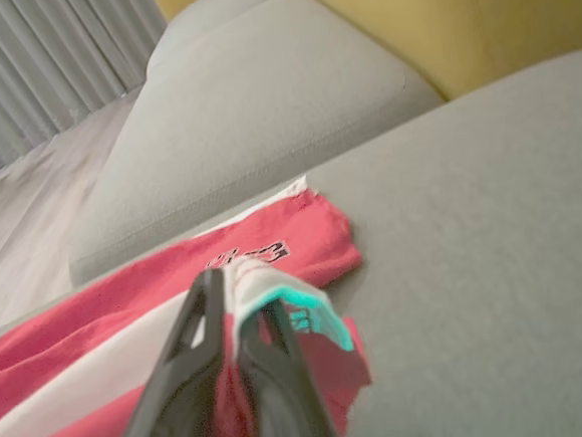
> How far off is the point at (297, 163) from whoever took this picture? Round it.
about 62 cm
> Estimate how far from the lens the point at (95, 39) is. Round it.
about 339 cm
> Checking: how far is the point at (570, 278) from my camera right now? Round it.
about 25 cm
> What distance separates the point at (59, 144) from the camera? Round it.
about 327 cm
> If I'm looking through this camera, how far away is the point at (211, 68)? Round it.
about 103 cm
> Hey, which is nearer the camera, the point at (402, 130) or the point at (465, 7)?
the point at (402, 130)
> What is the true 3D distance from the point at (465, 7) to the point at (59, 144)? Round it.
about 326 cm
